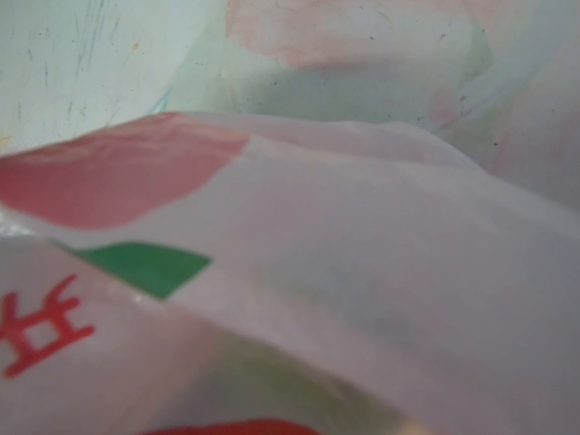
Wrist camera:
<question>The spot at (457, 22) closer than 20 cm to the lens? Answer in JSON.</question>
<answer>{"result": true}</answer>
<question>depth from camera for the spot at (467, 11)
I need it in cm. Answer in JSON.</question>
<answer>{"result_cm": 13.3}</answer>
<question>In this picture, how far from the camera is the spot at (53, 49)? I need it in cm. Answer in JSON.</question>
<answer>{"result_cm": 24.3}</answer>
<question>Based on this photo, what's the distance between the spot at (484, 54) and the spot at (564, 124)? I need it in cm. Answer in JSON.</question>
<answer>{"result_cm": 5.0}</answer>
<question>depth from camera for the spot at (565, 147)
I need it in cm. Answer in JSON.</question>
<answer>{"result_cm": 10.9}</answer>
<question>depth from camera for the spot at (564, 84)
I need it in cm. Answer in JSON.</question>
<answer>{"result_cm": 11.3}</answer>
